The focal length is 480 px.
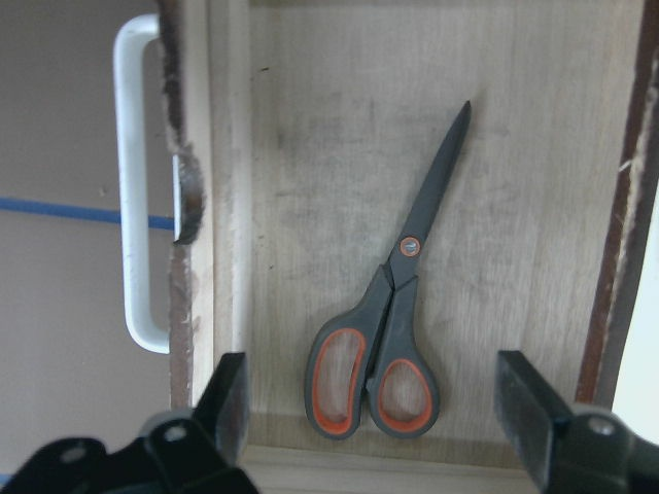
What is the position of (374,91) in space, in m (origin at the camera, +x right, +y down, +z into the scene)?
(0.019, -0.081, 0.252)

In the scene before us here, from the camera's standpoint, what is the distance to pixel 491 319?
26.6 centimetres

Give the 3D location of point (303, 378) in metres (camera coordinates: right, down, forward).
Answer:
(-0.020, 0.077, 0.280)

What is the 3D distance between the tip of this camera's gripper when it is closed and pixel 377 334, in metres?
0.105

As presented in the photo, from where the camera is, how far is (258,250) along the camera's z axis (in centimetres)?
27.1

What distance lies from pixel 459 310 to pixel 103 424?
32.1cm

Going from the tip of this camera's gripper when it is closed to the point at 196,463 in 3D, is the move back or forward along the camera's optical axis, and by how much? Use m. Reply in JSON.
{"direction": "back", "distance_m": 0.072}

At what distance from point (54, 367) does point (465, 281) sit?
341mm

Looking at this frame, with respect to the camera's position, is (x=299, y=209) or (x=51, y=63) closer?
(x=299, y=209)

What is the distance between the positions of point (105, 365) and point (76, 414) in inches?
2.02

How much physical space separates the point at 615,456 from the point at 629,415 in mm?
121

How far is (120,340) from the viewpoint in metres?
0.392

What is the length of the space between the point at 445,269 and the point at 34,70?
12.97 inches

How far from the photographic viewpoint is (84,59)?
0.354 meters

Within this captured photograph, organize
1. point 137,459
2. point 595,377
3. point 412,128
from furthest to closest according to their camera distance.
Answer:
1. point 412,128
2. point 595,377
3. point 137,459

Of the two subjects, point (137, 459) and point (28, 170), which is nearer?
point (137, 459)

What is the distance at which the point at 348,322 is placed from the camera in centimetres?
26.5

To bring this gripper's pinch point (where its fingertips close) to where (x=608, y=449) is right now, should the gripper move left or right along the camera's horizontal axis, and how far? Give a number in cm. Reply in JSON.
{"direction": "right", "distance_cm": 4.0}

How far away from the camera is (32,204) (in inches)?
14.60

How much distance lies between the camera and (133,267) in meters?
0.239

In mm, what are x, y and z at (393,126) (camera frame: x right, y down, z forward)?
(30, -63, 254)

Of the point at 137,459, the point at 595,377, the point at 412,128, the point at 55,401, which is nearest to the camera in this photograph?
the point at 137,459

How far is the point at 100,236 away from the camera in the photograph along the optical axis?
37.7 cm

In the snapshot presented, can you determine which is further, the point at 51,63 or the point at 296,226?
the point at 51,63

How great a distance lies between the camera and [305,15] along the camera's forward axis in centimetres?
24.8

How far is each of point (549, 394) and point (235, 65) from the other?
19.8cm

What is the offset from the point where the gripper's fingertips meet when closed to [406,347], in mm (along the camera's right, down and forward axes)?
(26, 17, 103)
